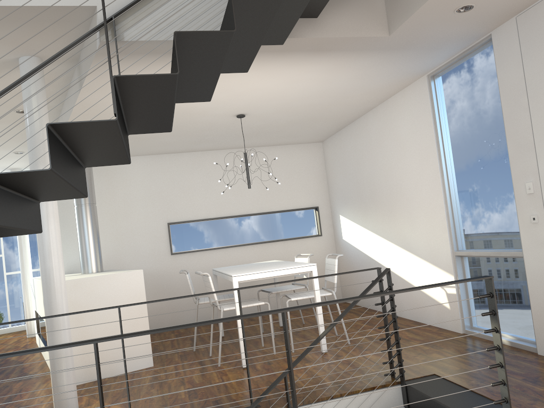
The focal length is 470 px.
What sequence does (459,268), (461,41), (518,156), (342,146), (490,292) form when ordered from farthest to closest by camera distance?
(342,146) > (459,268) > (461,41) > (518,156) > (490,292)

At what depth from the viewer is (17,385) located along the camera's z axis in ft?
13.1

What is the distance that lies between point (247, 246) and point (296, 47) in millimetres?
3460

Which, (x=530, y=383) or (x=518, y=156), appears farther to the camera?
(x=518, y=156)

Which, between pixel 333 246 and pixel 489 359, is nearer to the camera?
pixel 489 359

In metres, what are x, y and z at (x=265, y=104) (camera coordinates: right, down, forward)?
(-0.06, -1.02, 4.31)

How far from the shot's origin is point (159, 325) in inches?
230

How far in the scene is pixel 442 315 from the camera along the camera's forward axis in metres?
4.15

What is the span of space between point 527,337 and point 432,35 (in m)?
2.20

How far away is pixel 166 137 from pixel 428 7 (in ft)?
10.5

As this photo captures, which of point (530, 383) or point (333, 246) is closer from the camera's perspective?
point (530, 383)

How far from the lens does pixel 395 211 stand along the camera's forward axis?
476 centimetres

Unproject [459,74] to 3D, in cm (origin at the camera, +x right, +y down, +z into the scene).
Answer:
(147, -111, 369)

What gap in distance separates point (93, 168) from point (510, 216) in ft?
15.2

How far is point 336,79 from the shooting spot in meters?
3.84

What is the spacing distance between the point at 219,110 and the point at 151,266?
244cm

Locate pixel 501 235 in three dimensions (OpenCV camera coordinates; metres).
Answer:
(1.67, 0.14, 3.43)

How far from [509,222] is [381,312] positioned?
222cm

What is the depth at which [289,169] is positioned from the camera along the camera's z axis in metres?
6.37

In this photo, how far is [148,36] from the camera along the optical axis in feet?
8.90

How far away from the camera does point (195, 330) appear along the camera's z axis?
448 centimetres

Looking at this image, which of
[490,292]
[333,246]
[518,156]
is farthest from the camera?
[333,246]

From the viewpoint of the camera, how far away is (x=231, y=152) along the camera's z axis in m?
6.20
